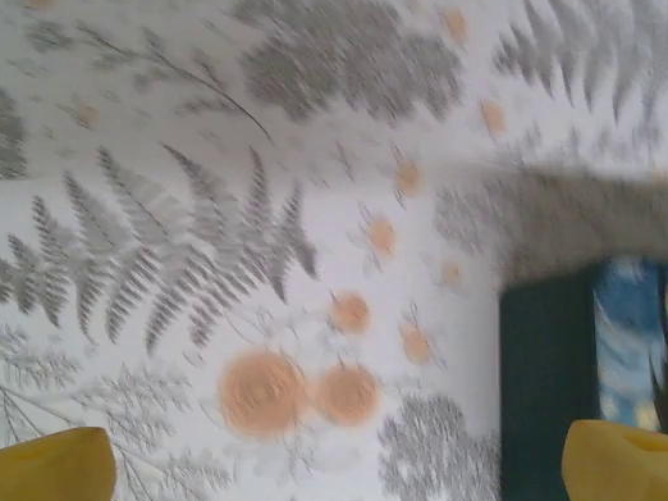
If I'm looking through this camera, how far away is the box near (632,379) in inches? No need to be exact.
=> About 7 inches.
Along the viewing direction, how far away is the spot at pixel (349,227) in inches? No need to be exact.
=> About 10 inches.
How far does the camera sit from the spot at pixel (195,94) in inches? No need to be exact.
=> About 10 inches.
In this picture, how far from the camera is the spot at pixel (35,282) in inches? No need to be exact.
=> About 9 inches.
